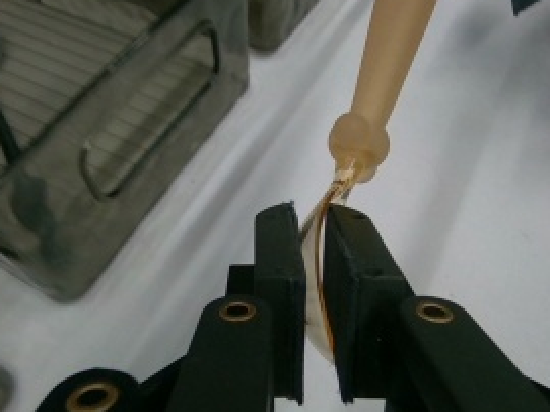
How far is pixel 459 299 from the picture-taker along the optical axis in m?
0.182

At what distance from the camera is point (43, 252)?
147 millimetres

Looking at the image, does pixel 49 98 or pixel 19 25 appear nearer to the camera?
pixel 49 98

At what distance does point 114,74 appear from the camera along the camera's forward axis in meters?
0.142

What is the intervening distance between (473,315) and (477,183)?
69mm

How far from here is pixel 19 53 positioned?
10.11 inches

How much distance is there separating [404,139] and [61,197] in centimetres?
16.5

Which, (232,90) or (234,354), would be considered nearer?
(234,354)

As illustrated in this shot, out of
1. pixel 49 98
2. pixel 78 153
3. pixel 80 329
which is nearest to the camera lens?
pixel 78 153

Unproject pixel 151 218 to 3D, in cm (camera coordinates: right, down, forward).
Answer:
(-5.6, 0.6, 19.9)

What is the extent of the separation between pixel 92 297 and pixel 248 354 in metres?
0.139

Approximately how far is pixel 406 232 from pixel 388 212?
13 mm

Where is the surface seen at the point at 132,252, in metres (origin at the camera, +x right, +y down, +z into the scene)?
(-0.062, 0.020, 0.190)

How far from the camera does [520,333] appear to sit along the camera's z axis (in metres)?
0.175

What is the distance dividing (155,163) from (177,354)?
0.078m

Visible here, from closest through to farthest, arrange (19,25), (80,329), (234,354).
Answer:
(234,354) → (80,329) → (19,25)

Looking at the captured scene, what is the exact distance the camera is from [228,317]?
0.068 metres

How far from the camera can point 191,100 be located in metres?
0.196

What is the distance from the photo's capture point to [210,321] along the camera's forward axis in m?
0.067

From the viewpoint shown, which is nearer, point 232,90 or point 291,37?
point 232,90

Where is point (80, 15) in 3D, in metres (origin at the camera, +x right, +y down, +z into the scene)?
(-0.123, -0.120, 0.276)

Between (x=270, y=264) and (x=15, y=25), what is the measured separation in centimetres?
27.9

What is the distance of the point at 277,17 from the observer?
0.799ft
